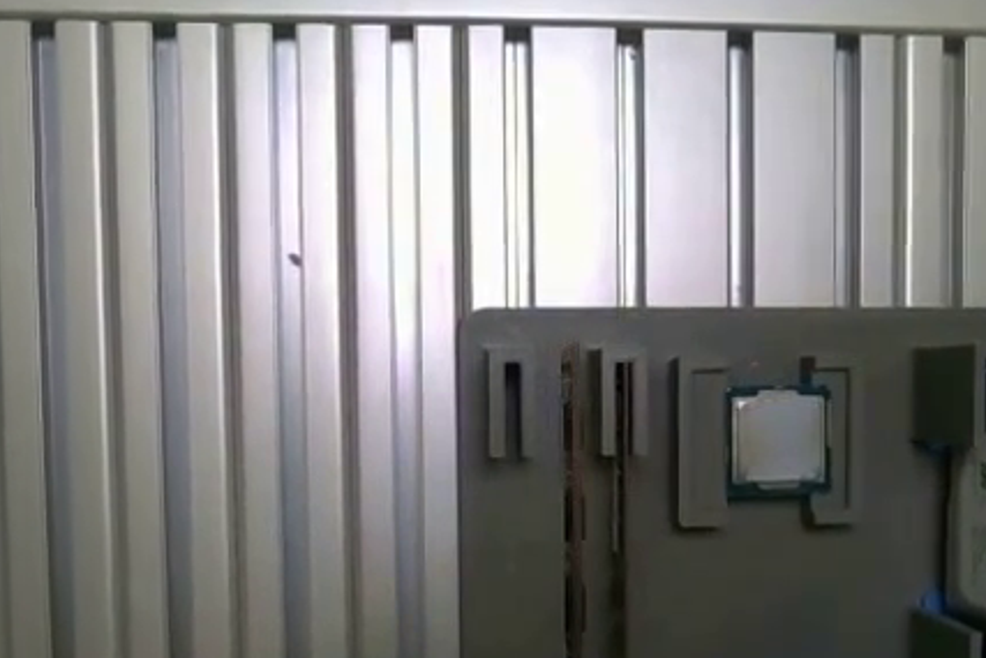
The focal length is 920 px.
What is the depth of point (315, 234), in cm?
31.2
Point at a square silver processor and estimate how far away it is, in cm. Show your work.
Pixel: (779, 428)
Edges: (779, 389), (779, 490)
Size in pixels = 490 - 389 = 101 px
Actual size ≈ 3.4 cm
Depth = focal length * actual size / size in pixels = 920 * 3.4 / 101 = 31.0 cm
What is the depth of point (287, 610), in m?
0.316
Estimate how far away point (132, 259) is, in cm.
30.7
